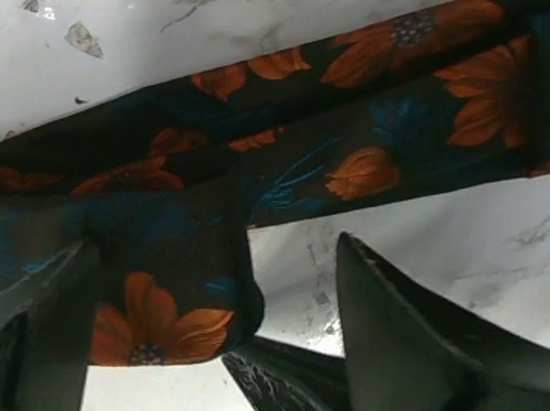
Depth estimate for pixel (410, 20), please.
Answer: Close to 144mm.
Depth estimate for pixel (404, 245), please.
Answer: Close to 208mm.
Depth estimate for pixel (441, 145), please.
Answer: Close to 160mm.
Depth estimate for pixel (514, 321), please.
Answer: Close to 238mm.
